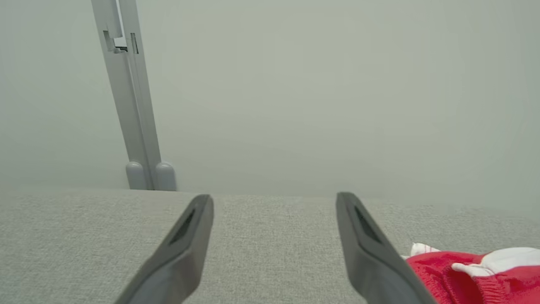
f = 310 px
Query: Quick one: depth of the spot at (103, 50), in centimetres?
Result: 57.3 cm from the camera.
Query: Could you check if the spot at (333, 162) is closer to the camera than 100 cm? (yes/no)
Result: yes
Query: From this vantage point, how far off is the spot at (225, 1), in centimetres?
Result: Maybe 53.2 cm.
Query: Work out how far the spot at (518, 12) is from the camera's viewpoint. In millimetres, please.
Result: Estimated at 527 mm.
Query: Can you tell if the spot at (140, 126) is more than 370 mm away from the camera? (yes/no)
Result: yes
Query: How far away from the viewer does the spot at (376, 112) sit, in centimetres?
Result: About 61.2 cm from the camera.
